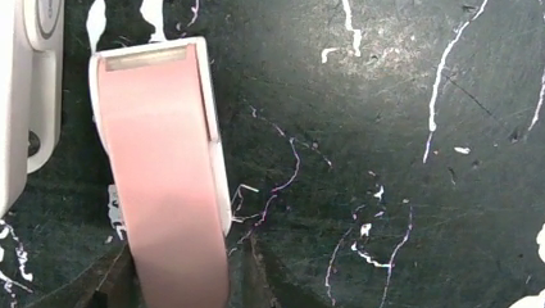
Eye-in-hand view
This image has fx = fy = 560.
Query: At which pixel can you see the peach stapler, and how far away, in meters? If something is missing from the image, reply missing.
Result: column 167, row 182, 0.121m
